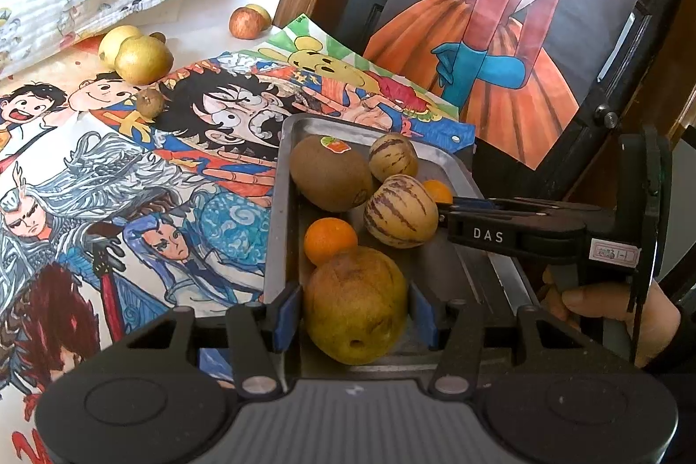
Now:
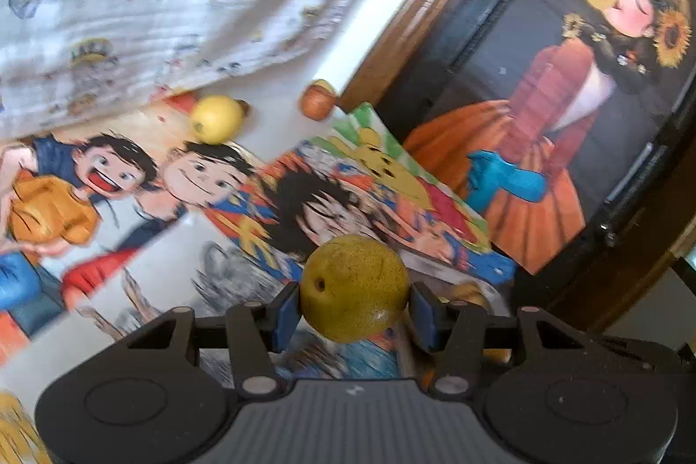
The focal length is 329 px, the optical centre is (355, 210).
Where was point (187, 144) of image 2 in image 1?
[99, 75]
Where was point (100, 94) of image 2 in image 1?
[12, 50]
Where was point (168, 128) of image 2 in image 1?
[83, 69]
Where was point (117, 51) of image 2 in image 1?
[16, 13]
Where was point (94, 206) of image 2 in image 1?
[9, 131]
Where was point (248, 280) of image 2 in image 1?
[116, 152]
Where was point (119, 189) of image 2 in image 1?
[31, 117]
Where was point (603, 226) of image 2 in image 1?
[600, 107]
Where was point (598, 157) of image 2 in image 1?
[576, 32]
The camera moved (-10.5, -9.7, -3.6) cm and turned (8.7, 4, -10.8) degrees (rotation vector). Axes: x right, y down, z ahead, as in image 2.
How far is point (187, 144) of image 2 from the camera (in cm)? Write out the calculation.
In image 1: (99, 75)
Lens distortion: too large to triangulate
Depth ≈ 30.2 cm
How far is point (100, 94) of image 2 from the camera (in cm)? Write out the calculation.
In image 1: (12, 50)
Lens distortion: too large to triangulate
Depth ≈ 18.2 cm
